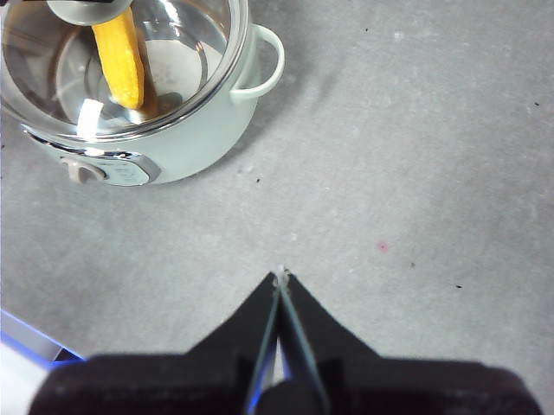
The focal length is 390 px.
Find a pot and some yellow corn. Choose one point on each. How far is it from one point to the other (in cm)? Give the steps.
Pot: pixel (204, 88), depth ~ 32.7 cm
Yellow corn: pixel (116, 35), depth ~ 34.6 cm
Difference across the image ~ 9.7 cm
Depth difference = 34.6 - 32.7 = 1.9 cm
Straight-line distance = sqrt(difference across the image**2 + depth difference**2) = sqrt(9.7**2 + 1.9**2) = 9.9 cm
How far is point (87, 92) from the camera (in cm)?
40.0
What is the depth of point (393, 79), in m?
0.479
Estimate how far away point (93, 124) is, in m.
0.321
